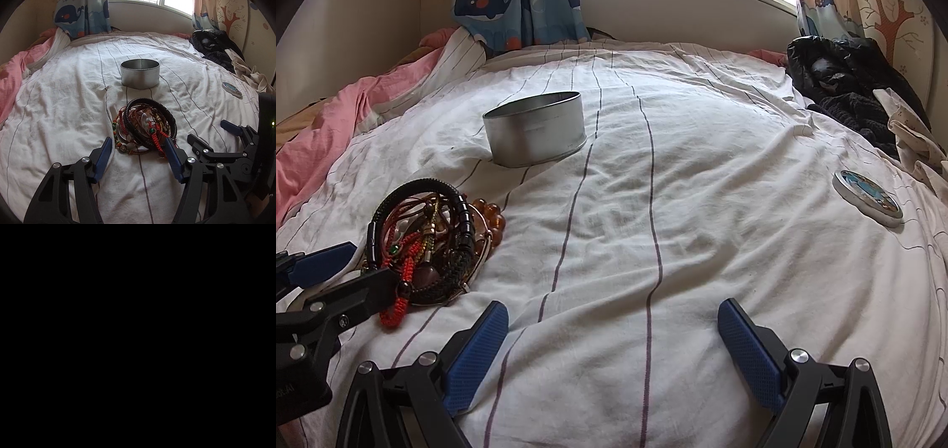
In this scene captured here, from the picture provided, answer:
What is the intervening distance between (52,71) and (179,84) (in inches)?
17.08

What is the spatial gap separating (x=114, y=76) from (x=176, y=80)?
0.172m

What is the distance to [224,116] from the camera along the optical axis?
18.8cm

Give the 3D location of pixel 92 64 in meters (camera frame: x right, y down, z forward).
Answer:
(-0.154, -0.163, 0.313)

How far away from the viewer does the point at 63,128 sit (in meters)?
0.137

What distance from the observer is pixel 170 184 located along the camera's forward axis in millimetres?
93

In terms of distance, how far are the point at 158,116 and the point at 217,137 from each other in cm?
12.0

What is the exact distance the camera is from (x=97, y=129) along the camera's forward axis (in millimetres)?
147

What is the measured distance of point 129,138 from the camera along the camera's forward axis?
13.8 cm

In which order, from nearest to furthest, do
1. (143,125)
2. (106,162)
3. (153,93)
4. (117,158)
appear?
(106,162), (117,158), (143,125), (153,93)

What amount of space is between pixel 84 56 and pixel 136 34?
0.624 metres

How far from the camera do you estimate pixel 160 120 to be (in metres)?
0.144

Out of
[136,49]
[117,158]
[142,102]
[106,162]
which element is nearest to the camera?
[106,162]

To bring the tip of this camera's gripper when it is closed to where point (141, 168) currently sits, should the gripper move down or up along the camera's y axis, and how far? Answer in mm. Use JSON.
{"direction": "down", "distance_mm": 28}

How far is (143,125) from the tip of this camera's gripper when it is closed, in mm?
21

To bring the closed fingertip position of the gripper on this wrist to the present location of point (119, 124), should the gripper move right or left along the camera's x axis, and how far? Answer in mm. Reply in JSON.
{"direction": "left", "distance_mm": 25}

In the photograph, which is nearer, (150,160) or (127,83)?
(150,160)

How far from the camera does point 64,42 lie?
0.510m

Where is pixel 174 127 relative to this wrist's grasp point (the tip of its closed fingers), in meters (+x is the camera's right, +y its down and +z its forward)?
(0.052, -0.014, 0.008)

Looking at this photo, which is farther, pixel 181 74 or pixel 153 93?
pixel 181 74

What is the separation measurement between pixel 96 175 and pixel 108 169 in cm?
3.8

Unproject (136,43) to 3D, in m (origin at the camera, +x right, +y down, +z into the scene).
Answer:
(-0.007, -0.495, 0.643)

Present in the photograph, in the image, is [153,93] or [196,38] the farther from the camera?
[196,38]

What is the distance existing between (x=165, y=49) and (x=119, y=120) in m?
0.682

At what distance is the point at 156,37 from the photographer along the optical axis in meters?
0.799

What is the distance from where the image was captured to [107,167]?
0.100 m

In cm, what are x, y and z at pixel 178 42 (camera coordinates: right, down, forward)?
(38.4, -66.0, 78.7)
